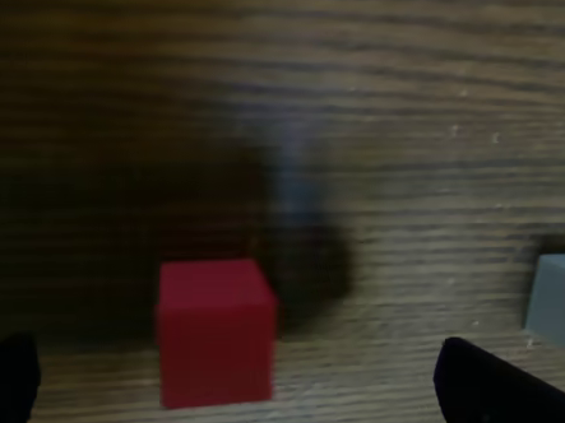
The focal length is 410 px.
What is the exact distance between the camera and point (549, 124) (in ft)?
0.42

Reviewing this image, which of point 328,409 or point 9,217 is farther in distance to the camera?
point 328,409

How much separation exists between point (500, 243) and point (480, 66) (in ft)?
0.17

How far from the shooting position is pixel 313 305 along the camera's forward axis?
12.4 cm

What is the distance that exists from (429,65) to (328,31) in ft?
0.10

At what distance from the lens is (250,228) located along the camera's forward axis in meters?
0.11

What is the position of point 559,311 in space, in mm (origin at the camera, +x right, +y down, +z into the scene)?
(80, 29, 131)

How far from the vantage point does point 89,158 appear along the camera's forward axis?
0.328ft

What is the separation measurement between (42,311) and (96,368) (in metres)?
0.02

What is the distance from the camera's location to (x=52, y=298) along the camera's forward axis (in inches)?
4.16

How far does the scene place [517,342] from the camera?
0.14 m

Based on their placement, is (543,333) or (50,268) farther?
(543,333)

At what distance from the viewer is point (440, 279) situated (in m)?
0.13

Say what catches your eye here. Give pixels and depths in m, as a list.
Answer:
- red cube (214, 331): 0.087 m

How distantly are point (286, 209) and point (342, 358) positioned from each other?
51mm

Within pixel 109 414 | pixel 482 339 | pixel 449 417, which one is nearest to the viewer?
pixel 449 417

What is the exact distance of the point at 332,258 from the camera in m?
0.12

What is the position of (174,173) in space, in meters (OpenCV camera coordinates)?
(-0.028, -0.010, 0.106)
